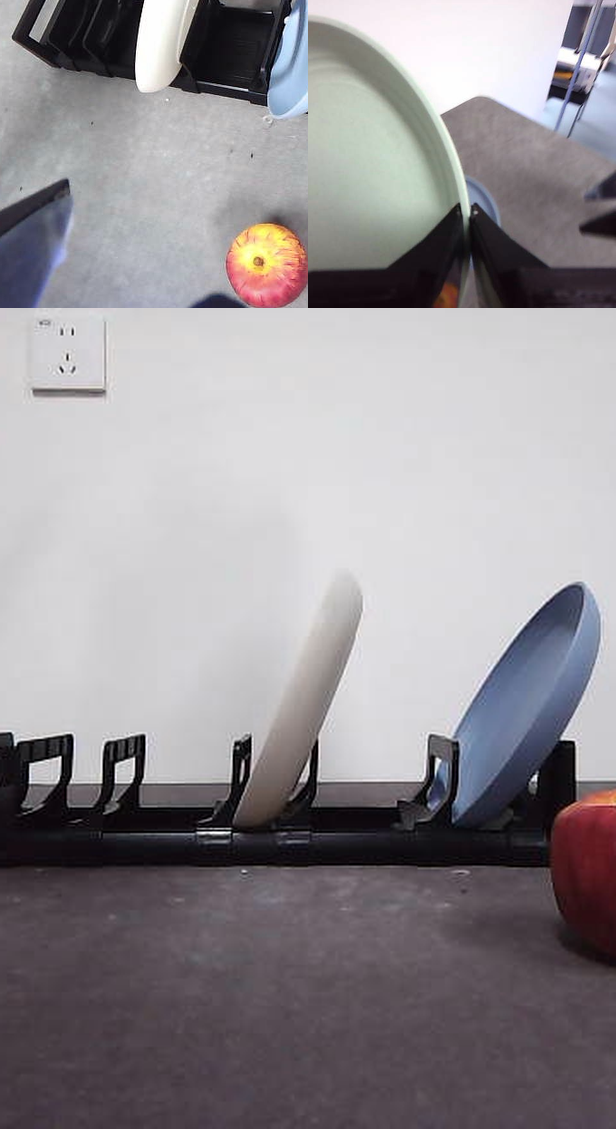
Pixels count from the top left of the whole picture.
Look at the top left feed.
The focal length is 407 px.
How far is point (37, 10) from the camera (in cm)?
53.0
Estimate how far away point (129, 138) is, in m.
0.498
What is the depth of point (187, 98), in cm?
49.5
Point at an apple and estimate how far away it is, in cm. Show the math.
Pixel: (267, 265)
Edges: (233, 286), (302, 245)
Size in the image = √((302 - 233)² + (286 - 245)²) = 80 px
Actual size ≈ 6.9 cm
Distance from the camera = focal length × actual size / size in the image = 407 × 6.9 / 80 = 35.1 cm
